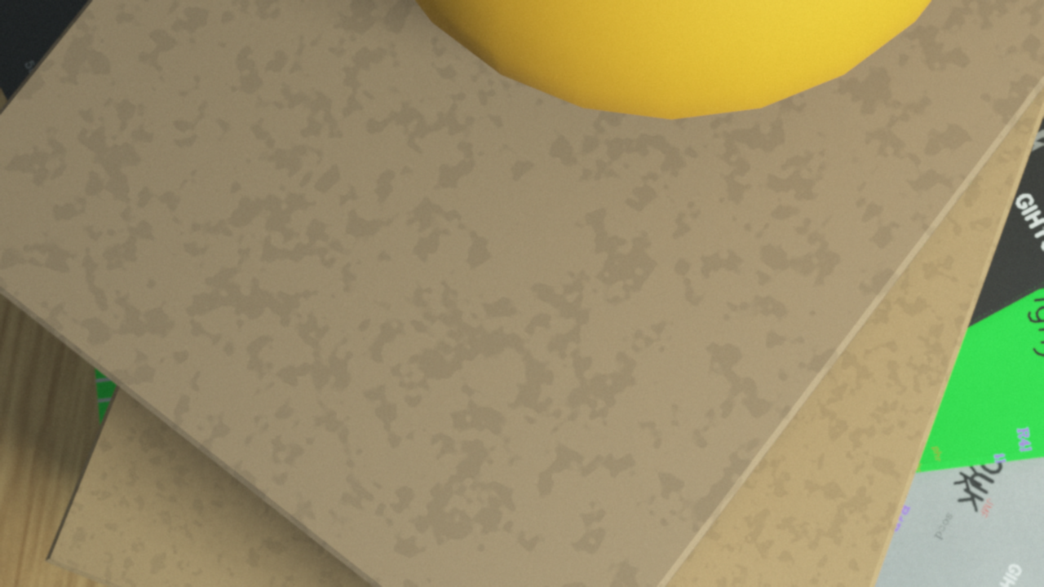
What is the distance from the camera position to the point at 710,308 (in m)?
0.292

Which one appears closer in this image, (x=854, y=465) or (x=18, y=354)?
(x=854, y=465)

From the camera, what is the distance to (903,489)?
0.324 m

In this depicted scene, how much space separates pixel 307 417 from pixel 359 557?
0.79 inches

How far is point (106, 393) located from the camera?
1.240ft

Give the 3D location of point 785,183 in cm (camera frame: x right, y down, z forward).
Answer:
(3.5, -1.5, 29.4)

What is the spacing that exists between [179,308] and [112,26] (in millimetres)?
41

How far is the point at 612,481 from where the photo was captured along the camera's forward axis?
28.9 centimetres

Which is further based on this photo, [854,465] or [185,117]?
[854,465]

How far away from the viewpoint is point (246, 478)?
29.2 centimetres

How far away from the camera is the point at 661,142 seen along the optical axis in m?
0.296

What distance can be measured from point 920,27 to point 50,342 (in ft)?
0.690

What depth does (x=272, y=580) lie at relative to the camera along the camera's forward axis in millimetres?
328

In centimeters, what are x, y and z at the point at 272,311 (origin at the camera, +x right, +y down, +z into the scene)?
(-3.4, 0.2, 29.5)

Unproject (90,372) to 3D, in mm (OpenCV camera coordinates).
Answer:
(-86, 16, 436)

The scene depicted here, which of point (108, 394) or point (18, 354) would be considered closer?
point (108, 394)

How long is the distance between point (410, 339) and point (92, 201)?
48 mm

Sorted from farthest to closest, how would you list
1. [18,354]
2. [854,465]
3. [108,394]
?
[18,354]
[108,394]
[854,465]

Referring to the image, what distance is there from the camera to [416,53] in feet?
0.983

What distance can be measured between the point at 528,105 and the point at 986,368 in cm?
11.3

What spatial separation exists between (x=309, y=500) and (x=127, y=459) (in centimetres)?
5.1

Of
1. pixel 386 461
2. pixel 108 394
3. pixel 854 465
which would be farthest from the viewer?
pixel 108 394

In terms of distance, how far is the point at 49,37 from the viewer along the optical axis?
0.372 m
